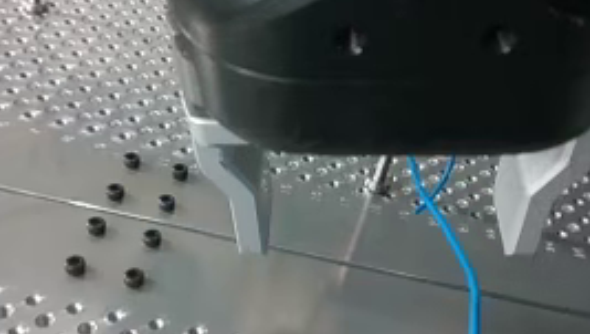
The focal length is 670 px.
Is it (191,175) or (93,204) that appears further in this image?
(191,175)

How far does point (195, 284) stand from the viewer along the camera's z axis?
36.2cm

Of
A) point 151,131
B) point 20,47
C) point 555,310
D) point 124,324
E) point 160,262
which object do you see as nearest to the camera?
point 124,324

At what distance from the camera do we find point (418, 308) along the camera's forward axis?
1.233ft

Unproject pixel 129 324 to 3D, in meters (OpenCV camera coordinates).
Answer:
(-0.082, 0.078, 0.334)

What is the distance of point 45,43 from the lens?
514mm

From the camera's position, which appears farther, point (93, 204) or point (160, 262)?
point (93, 204)

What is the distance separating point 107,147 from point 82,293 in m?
0.120

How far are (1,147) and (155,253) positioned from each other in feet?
0.410

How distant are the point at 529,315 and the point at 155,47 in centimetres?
34.0

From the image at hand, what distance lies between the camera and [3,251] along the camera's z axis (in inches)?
14.10

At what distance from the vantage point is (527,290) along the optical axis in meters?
0.401

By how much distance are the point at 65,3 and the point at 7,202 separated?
234mm

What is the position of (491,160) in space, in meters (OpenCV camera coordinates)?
(0.148, -0.005, 0.500)

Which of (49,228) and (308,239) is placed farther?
(308,239)

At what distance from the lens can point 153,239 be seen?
375mm

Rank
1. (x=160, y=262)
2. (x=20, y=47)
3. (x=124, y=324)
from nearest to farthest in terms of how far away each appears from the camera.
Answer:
(x=124, y=324)
(x=160, y=262)
(x=20, y=47)

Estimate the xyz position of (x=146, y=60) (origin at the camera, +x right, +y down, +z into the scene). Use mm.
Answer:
(-111, -80, 521)

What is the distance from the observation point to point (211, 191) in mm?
421

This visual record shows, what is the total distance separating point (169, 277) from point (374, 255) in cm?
12.3

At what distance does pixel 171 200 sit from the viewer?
0.400 metres

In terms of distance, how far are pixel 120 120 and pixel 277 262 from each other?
0.155 m

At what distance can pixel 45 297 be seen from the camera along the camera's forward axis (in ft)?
1.112
